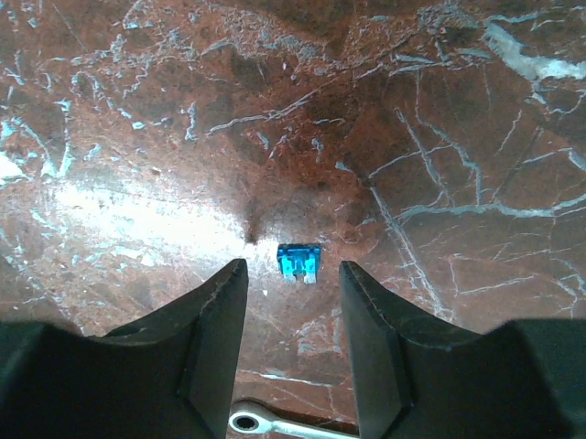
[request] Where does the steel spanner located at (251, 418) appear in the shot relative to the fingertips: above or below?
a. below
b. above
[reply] a
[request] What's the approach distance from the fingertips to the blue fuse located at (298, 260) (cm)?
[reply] 0.7cm
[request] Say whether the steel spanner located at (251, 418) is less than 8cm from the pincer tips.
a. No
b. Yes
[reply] a
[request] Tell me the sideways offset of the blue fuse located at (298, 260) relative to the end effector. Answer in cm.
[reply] 0.7cm to the right
